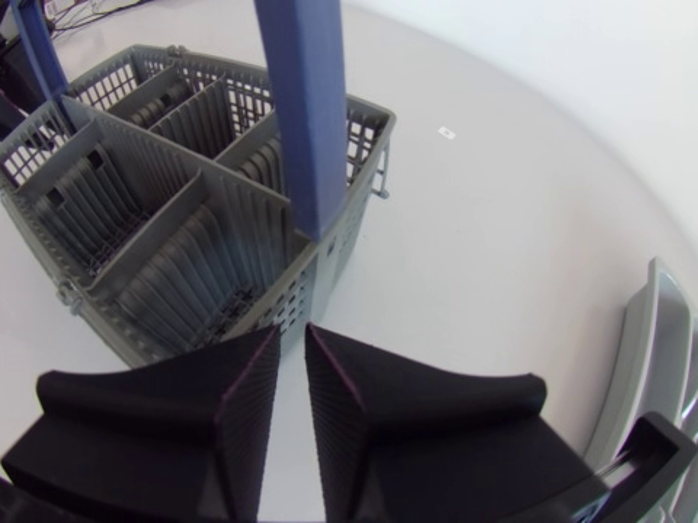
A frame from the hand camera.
**What's the distance to the point at <157, 93> from the camera position?
a: 21 mm
b: 87 mm
c: 178 mm
d: 42 mm**
c

**Give me the depth of the point at <361, 63>.
a: 395 mm
b: 901 mm
c: 596 mm**
a

**Is the camera more than 300 mm away from the point at <135, 209>?
a: Yes
b: No**
b

**Which of the point at <38, 238> or the point at <468, 353> is the shorter distance from the camera?
a: the point at <468, 353>
b: the point at <38, 238>**
b

**What is the Euclidean distance between the point at <361, 63> and the point at <468, 353>?
a: 175 mm
b: 837 mm
c: 383 mm**
c

**The point at <202, 47> or the point at <445, 29>: which one is nearer the camera?
a: the point at <445, 29>
b: the point at <202, 47>**
b

**What's the distance between the point at <135, 209> and the point at <202, 47>?
a: 769 mm
b: 360 mm**
b

**What's the distance between the point at <445, 29> and the point at <38, 238>?
a: 323 mm
b: 641 mm**
b

